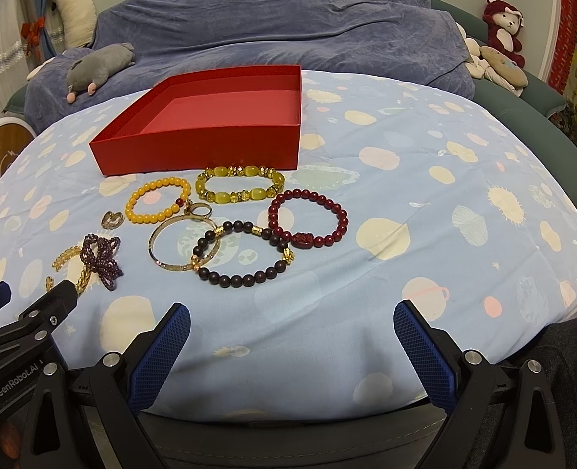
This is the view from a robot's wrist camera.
I'm trying to tell which is farther from the camera, the point at column 439, row 86 or the point at column 420, row 331. -> point at column 439, row 86
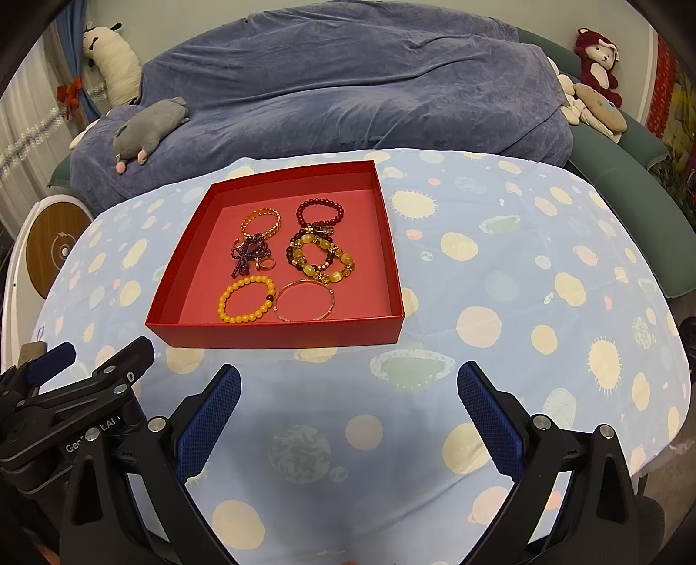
I'm trying to tell which is farther from the camera, the point at column 201, row 120 or the point at column 321, row 104. -> point at column 201, row 120
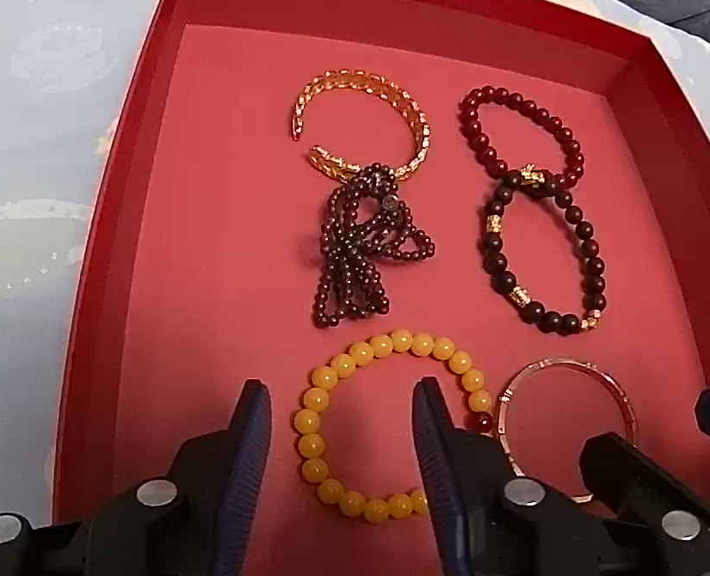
I'm trying to tell which is farther from the camera, the point at column 170, row 492 or the point at column 207, row 202. -> point at column 207, row 202
